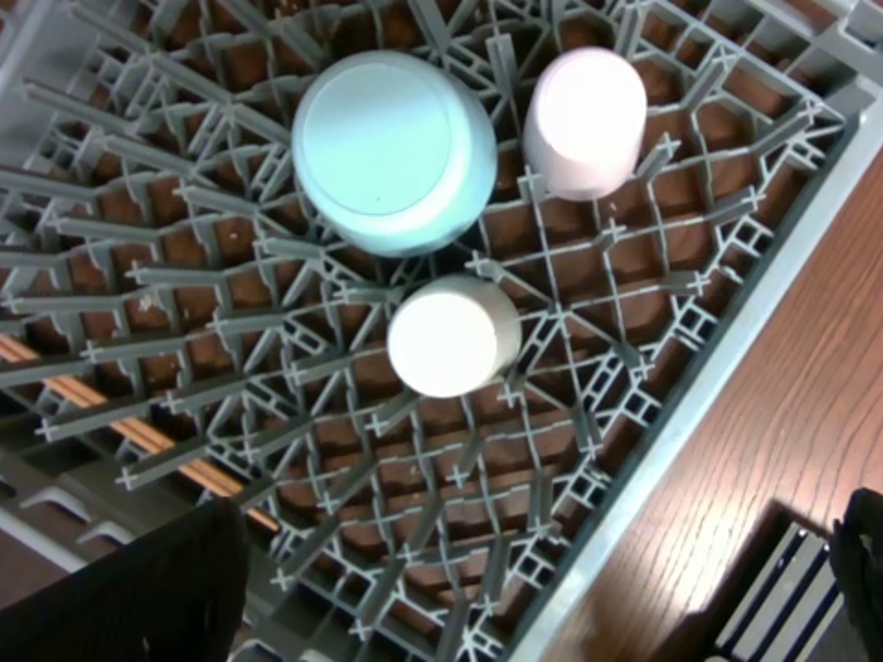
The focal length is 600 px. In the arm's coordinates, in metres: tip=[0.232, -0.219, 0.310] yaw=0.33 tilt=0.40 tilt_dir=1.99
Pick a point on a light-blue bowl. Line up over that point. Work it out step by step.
Light-blue bowl: at (392, 129)
Going straight down, the gripper lands at: (550, 368)
Offset right in the picture ~ -0.084 m
Offset up in the picture ~ 0.134 m
Picture right, in the arm's axes = (cos(yaw), sin(yaw)) = (cos(0.33), sin(0.33)) = (0.946, 0.324)
Picture up, in the arm's axes = (-sin(yaw), cos(yaw)) = (-0.324, 0.946)
Move = offset right * picture right + offset up * picture up = -0.084 * (0.946, 0.324) + 0.134 * (-0.324, 0.946) = (-0.123, 0.100) m
Goal = tip + move = (0.232, -0.219) + (-0.123, 0.100) = (0.109, -0.119) m
Distance to move = sqrt((-0.123)**2 + 0.100**2) = 0.159 m
Lined up to begin with (within 0.02 m)? 0.159 >= 0.02, so no
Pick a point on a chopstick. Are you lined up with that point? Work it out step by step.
Chopstick: at (151, 440)
Going straight down, the gripper lands at: (550, 368)
Offset right in the picture ~ -0.277 m
Offset up in the picture ~ -0.054 m
Picture right, in the arm's axes = (cos(yaw), sin(yaw)) = (cos(0.33), sin(0.33)) = (0.946, 0.324)
Picture up, in the arm's axes = (-sin(yaw), cos(yaw)) = (-0.324, 0.946)
Move = offset right * picture right + offset up * picture up = -0.277 * (0.946, 0.324) + (-0.054) * (-0.324, 0.946) = (-0.245, -0.141) m
Goal = tip + move = (0.232, -0.219) + (-0.245, -0.141) = (-0.013, -0.360) m
Distance to move = sqrt((-0.245)**2 + (-0.141)**2) = 0.283 m
Lined up (within 0.02 m)? 0.283 >= 0.02, so no
